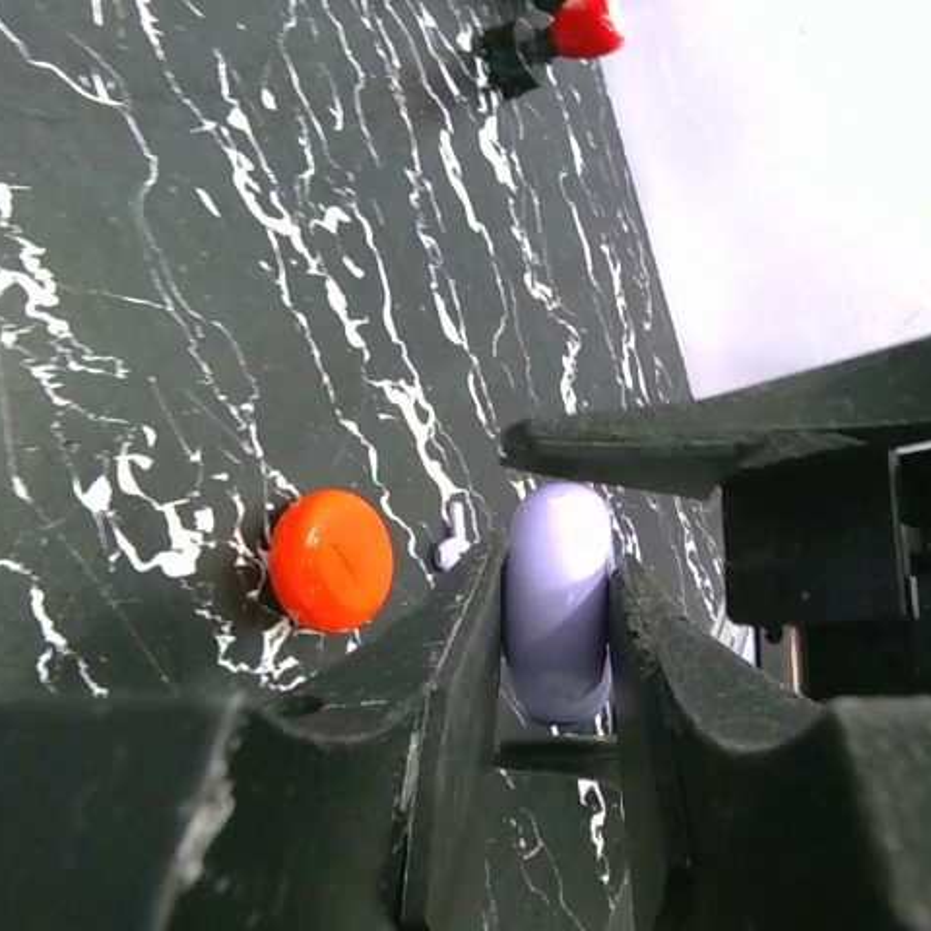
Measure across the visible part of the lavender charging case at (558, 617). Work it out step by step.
True span: about 4.6 cm
Edge pixels: (558, 481), (558, 724)
Span in pixels = 724 - 481 = 243 px
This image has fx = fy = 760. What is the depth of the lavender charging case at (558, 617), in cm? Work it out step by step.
Depth = focal length * true span / span in pixels = 760 * 4.6 / 243 = 14.4 cm
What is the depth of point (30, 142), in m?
0.205
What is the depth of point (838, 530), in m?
0.184
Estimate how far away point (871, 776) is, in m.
0.033
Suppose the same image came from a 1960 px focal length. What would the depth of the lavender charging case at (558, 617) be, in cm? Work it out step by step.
Depth = focal length * true span / span in pixels = 1960 * 4.6 / 243 = 37.1 cm
